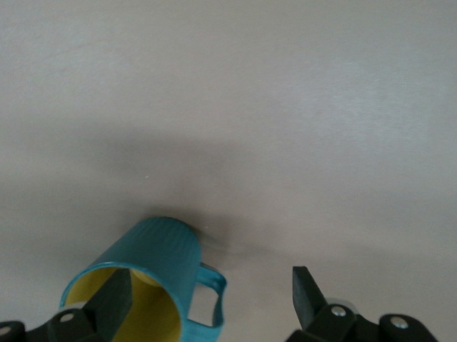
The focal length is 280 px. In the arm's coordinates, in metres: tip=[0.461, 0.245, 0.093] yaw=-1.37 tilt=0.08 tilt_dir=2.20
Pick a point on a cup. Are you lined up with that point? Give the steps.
Cup: pixel (161, 252)
Spot straight below the gripper: (225, 219)
Offset right in the picture ≈ -0.042 m
Offset up in the picture ≈ -0.004 m
Picture right, in the arm's axes = (cos(yaw), sin(yaw)) = (cos(-1.37), sin(-1.37)) = (0.199, -0.980)
Picture up, in the arm's axes = (-sin(yaw), cos(yaw)) = (0.980, 0.199)
Move = offset right × picture right + offset up × picture up = -0.042 × (0.199, -0.980) + (-0.004) × (0.980, 0.199) = (-0.012, 0.040) m
Target = tip + move = (0.461, 0.245) + (-0.012, 0.040) = (0.449, 0.285) m
Length of the move = √((-0.012)² + 0.040²) = 0.042 m
Lined up (within 0.02 m)? 0.042 ≥ 0.02, so no
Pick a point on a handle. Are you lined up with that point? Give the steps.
Handle: pixel (213, 283)
Spot straight below the gripper: (225, 219)
Offset right in the picture ≈ -0.012 m
Offset up in the picture ≈ -0.061 m
Picture right, in the arm's axes = (cos(yaw), sin(yaw)) = (cos(-1.37), sin(-1.37)) = (0.199, -0.980)
Picture up, in the arm's axes = (-sin(yaw), cos(yaw)) = (0.980, 0.199)
Move = offset right × picture right + offset up × picture up = -0.012 × (0.199, -0.980) + (-0.061) × (0.980, 0.199) = (-0.062, 0.000) m
Target = tip + move = (0.461, 0.245) + (-0.062, 0.000) = (0.399, 0.245) m
Length of the move = √((-0.062)² + 0.000²) = 0.062 m
Lined up (within 0.02 m)? 0.062 ≥ 0.02, so no
